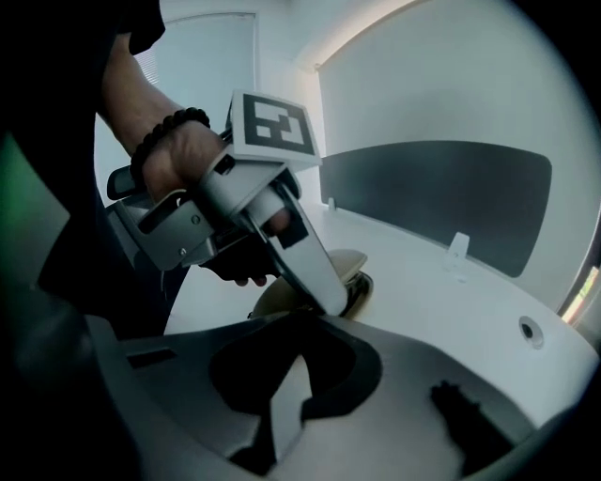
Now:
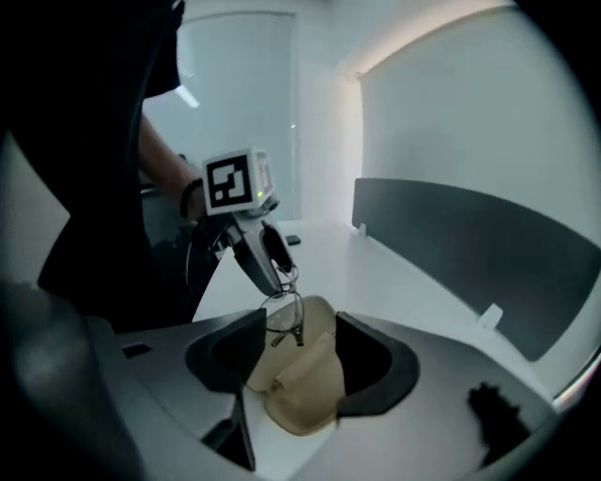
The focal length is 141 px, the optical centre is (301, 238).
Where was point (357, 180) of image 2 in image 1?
[323, 159]
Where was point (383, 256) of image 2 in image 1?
[352, 220]
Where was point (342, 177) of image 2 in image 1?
hidden
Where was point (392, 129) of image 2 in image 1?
[348, 111]
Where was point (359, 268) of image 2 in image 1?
[330, 230]
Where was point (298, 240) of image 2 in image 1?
hidden
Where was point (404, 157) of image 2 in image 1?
[361, 134]
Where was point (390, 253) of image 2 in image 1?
[358, 217]
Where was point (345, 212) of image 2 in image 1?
[313, 194]
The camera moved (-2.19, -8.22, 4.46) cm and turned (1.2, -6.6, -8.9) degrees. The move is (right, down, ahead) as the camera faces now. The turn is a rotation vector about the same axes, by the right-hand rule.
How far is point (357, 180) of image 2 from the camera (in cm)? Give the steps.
Same point in image 1: (323, 159)
Lens distortion: too large to triangulate
Estimated depth ≈ 58.0 cm
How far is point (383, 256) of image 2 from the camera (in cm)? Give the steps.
Same point in image 1: (352, 220)
Lens distortion: too large to triangulate
Estimated depth ≈ 42.7 cm
